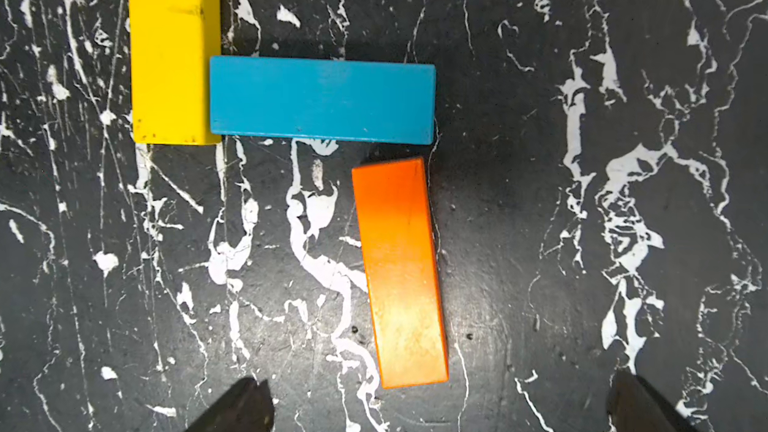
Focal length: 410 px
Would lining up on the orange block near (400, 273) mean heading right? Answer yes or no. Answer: No.
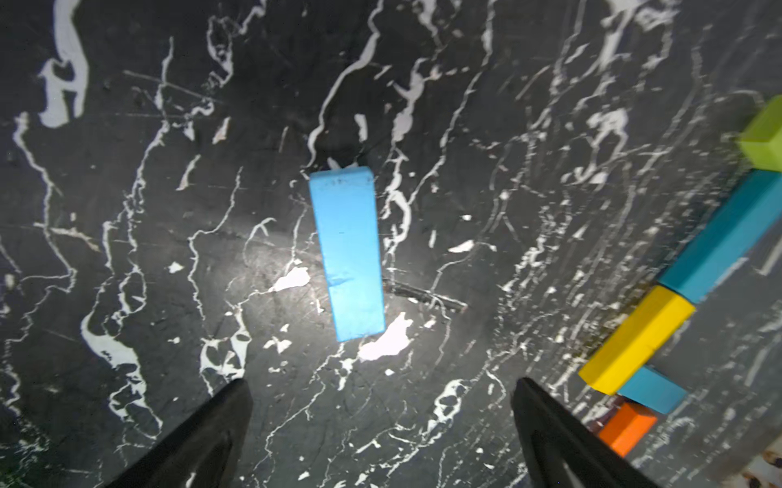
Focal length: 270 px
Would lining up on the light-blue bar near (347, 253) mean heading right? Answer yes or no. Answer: No.
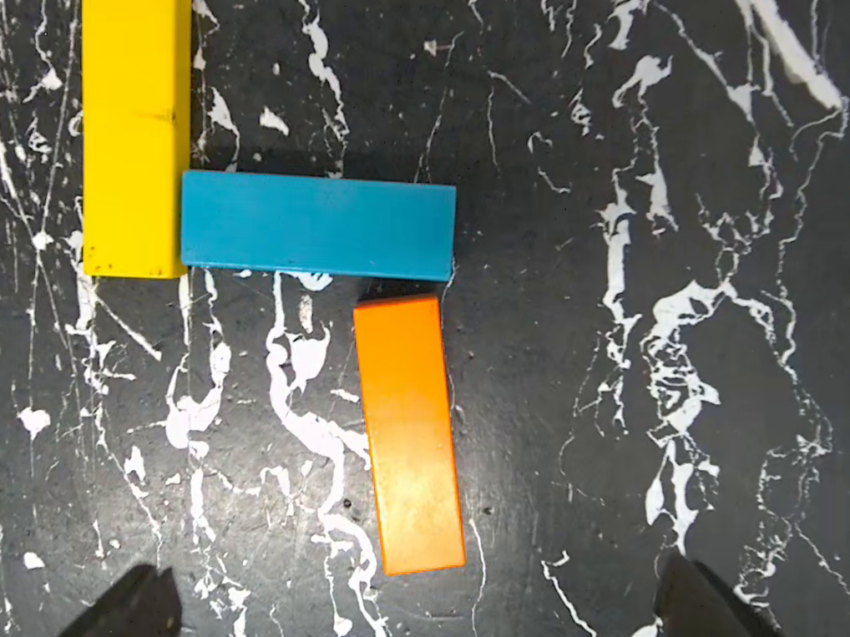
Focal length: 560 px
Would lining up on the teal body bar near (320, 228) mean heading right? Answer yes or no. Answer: No.
